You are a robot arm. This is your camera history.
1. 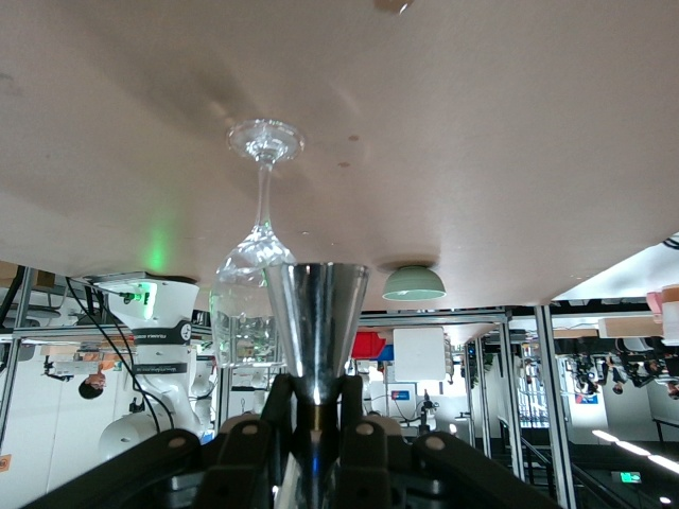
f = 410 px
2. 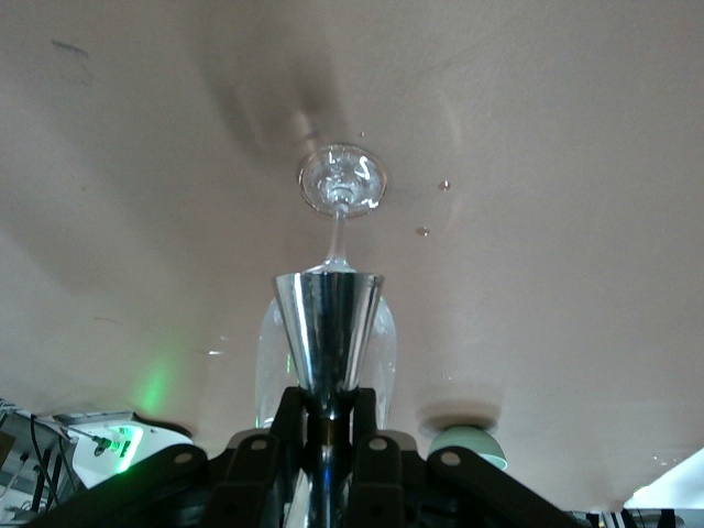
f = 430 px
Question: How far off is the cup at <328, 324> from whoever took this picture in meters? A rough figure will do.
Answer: 0.13m

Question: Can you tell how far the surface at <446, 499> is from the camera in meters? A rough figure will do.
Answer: 0.10m

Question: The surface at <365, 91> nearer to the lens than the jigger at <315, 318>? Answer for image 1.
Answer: no

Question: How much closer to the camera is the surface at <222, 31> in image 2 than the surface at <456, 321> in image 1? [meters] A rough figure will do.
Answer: 1.84m

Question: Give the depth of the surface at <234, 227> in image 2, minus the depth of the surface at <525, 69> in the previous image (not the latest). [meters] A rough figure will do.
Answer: 0.09m

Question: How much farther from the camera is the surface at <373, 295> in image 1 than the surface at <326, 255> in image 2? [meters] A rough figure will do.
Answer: 0.81m

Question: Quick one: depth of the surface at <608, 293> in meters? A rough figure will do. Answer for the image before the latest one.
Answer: 1.29m

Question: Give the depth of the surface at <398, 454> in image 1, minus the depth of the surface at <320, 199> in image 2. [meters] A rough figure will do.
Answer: -0.23m

